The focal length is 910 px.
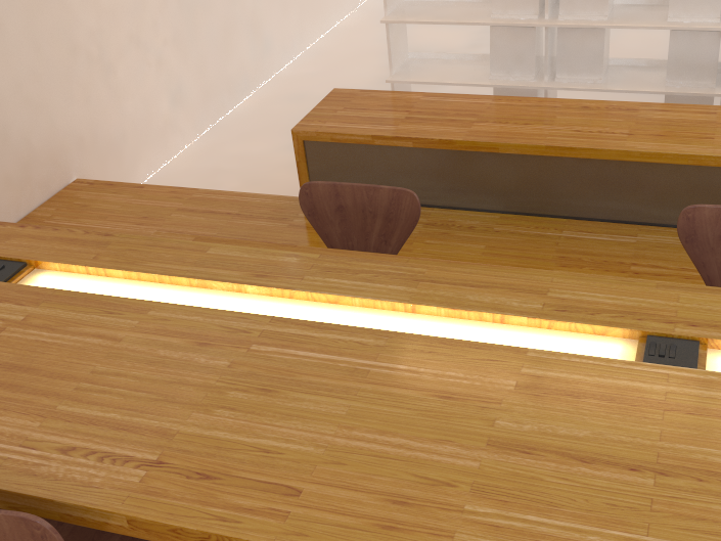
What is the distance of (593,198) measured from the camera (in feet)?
12.3

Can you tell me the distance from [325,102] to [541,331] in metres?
2.88

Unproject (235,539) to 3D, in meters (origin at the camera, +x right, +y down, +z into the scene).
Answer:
(-0.18, 0.38, 1.28)

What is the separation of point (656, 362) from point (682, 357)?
0.16 ft

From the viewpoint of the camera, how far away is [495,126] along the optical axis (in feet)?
12.8

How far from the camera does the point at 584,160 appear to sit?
12.1 ft

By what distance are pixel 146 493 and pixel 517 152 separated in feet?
8.85

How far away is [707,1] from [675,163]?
1.25m

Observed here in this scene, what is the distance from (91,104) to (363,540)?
396 centimetres

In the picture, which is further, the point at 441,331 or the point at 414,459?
the point at 441,331

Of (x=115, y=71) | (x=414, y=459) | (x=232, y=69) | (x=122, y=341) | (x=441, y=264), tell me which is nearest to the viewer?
(x=414, y=459)

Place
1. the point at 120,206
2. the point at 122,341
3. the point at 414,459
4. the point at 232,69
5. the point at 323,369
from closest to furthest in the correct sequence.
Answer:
the point at 414,459
the point at 323,369
the point at 122,341
the point at 120,206
the point at 232,69

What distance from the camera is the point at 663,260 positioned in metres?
3.47

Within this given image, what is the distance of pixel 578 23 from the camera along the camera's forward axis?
4.50 meters

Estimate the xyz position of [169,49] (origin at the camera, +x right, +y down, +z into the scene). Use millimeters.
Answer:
(-1101, -1276, 5358)

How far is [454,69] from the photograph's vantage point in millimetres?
5069

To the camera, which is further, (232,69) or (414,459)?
(232,69)

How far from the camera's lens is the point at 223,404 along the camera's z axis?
60.5 inches

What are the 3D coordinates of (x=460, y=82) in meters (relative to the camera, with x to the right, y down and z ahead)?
(0.54, -1.01, 4.88)

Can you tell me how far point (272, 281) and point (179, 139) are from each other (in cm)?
388

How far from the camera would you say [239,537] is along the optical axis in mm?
1278

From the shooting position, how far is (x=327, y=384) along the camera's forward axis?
1552 mm

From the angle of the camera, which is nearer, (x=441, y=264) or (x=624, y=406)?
(x=624, y=406)
